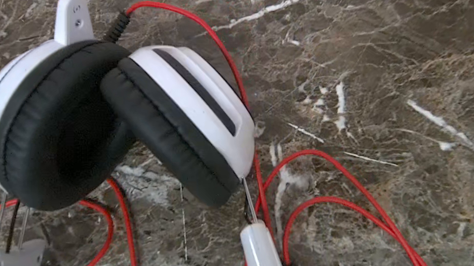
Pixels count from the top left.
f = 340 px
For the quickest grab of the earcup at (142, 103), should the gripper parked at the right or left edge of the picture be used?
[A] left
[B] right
A
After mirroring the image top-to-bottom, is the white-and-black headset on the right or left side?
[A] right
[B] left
B
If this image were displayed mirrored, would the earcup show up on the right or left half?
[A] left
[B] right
B
